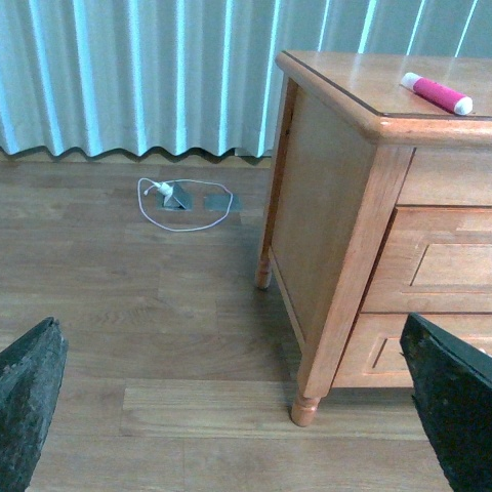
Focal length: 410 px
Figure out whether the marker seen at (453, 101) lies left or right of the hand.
Right.
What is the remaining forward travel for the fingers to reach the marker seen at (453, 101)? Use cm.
31.3 centimetres.
